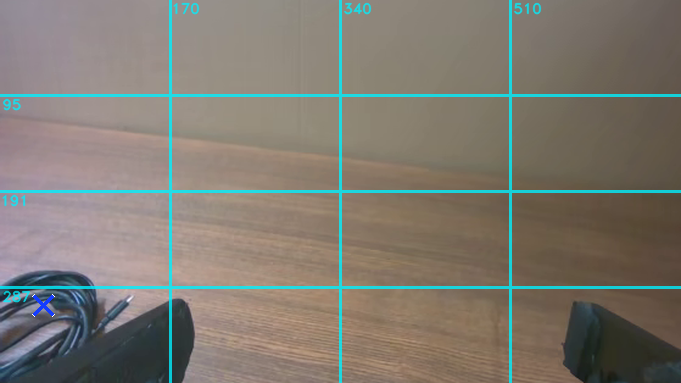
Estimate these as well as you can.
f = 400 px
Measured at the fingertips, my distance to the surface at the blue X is 37 cm.
